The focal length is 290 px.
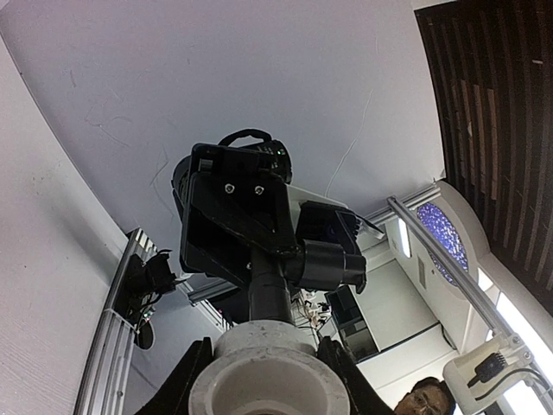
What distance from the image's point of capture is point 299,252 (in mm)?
156

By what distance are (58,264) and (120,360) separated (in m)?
0.23

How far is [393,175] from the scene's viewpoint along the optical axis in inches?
32.33

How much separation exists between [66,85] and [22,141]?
0.614 feet

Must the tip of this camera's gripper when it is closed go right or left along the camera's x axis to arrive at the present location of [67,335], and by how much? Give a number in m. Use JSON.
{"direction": "left", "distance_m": 0.367}

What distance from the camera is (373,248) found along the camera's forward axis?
20.767 ft

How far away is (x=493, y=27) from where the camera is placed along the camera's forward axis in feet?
3.96

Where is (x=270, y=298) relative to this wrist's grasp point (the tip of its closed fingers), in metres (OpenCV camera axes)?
(0.000, -0.011, 0.026)

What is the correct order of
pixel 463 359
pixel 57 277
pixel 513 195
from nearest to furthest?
pixel 463 359 < pixel 57 277 < pixel 513 195

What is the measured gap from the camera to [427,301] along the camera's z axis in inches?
188.85

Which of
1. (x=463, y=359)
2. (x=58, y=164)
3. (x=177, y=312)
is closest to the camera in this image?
(x=463, y=359)

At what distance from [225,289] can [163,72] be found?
66.9 centimetres

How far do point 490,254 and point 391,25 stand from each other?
259.3cm

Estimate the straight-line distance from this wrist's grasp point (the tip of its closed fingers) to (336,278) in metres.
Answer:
0.07

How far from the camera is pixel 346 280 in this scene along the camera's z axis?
161 mm

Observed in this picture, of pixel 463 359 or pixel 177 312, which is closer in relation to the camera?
pixel 463 359

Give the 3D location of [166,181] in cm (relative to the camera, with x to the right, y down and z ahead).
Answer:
(-27.1, -5.6, 74.0)

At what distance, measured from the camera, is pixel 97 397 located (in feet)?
1.26

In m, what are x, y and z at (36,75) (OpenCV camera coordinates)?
(-0.582, -0.316, 0.527)

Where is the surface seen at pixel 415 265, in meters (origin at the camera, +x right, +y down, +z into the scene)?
(2.677, 1.164, 4.875)

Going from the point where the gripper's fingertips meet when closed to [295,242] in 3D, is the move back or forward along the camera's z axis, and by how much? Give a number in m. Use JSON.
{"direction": "forward", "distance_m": 0.063}

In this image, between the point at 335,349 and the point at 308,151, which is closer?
the point at 335,349

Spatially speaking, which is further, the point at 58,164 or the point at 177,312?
the point at 177,312

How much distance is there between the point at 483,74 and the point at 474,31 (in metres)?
0.31

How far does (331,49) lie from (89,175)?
691 millimetres

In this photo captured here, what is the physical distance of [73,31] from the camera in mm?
507

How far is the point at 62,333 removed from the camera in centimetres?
40.1
